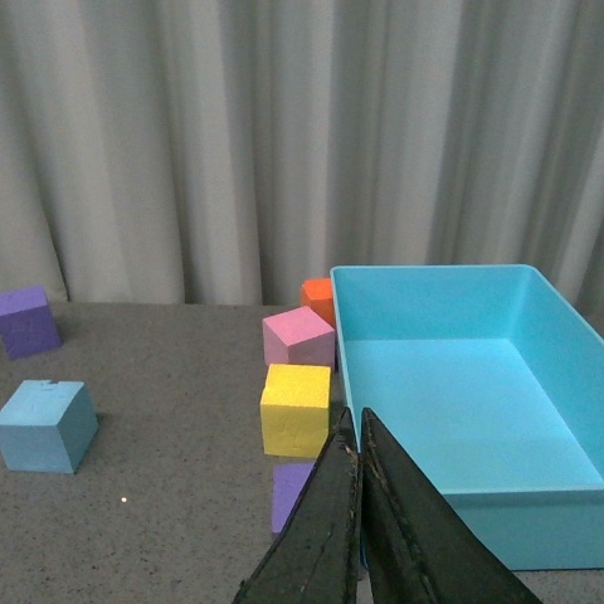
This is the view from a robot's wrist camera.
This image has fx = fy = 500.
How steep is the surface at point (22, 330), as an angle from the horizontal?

approximately 90°

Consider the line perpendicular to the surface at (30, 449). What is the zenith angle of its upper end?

approximately 88°

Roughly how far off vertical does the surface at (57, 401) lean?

approximately 89°

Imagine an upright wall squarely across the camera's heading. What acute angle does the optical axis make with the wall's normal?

approximately 29°

